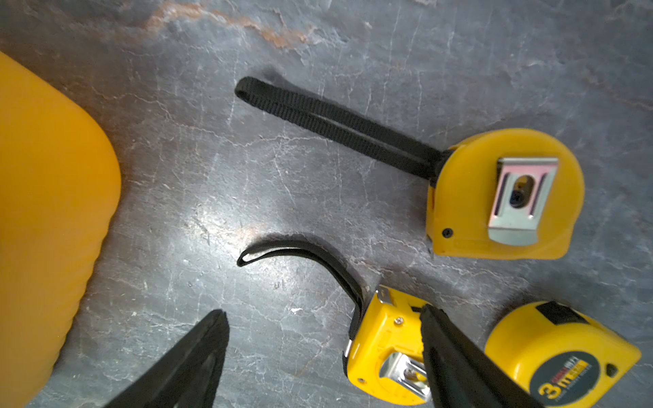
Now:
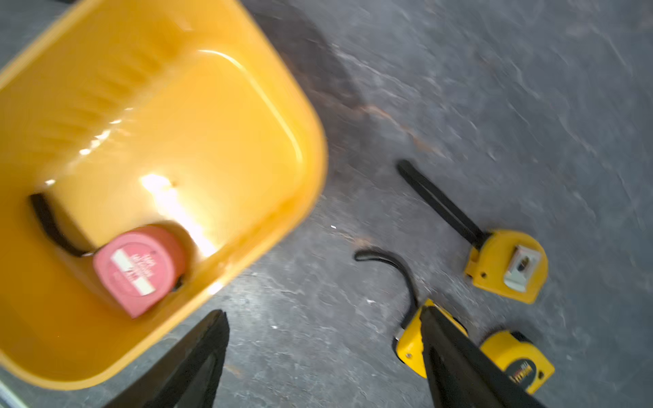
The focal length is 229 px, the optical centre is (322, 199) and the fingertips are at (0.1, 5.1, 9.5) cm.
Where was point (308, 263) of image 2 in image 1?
[189, 282]
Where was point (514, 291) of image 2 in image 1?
[513, 246]
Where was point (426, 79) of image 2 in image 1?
out of view
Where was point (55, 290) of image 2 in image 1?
out of view
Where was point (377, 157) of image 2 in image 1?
[216, 93]
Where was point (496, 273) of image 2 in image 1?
[471, 224]
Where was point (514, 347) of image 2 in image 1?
[547, 336]
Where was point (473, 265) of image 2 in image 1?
[431, 217]
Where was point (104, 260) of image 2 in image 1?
out of view
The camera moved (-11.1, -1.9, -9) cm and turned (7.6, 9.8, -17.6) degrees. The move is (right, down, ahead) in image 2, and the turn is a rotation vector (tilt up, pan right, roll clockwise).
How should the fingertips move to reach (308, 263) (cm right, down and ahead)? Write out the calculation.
In image 1: (189, 282)
Lens distortion: small
Without the rotation = (189, 282) rotated by (-7.6, -9.8, 17.6) degrees = (92, 272)
Disparity in x = 92 - 308 = -216 px
Pixels from centre = 92 - 322 = -230 px
Depth = (focal length · move right - pixels from centre · move ahead) / disparity = (229 · (-11.1) - (-230) · (-9)) / (-216) = (-2541.9 - 2070) / (-216) = -4611.9 / (-216) = 21.4 cm
Right of the camera ≈ -1.3 cm
Down from the camera ≈ 5.6 cm
Offset = (right, down, depth) - fingertips = (-1.3, 5.6, 21.4) - (0.1, 5.1, 9.5) = (-1.4, 0.5, 11.9) cm
Between the fingers? no
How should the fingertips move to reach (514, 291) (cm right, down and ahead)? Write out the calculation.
In image 1: (513, 246)
Lens distortion: small
Without the rotation = (513, 246) rotated by (-7.6, -9.8, 17.6) degrees = (437, 318)
Disparity in x = 437 - 514 = -77 px
Pixels from centre = 437 - 322 = 115 px
Depth = (focal length · move right - pixels from centre · move ahead) / disparity = (229 · (-11.1) - 115 · (-9)) / (-77) = (-2541.9 - (-1035)) / (-77) = -1506.9 / (-77) = 19.6 cm
Right of the camera ≈ 16.6 cm
Down from the camera ≈ 7.3 cm
Offset = (right, down, depth) - fingertips = (16.6, 7.3, 19.6) - (0.1, 5.1, 9.5) = (16.5, 2.2, 10.1) cm
Between the fingers? no
